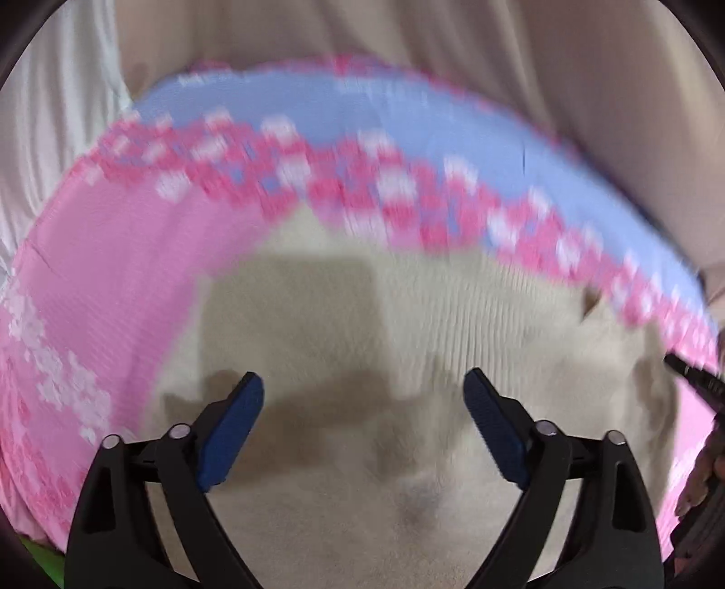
The surface at column 352, row 135 or the surface at column 392, row 85, farther from camera?
surface at column 392, row 85

How far from the camera would you say the surface at column 210, row 205 is, in inches?
8

Figure out whether the surface at column 386, row 166 or the surface at column 210, row 461 is nearer the camera.
surface at column 210, row 461

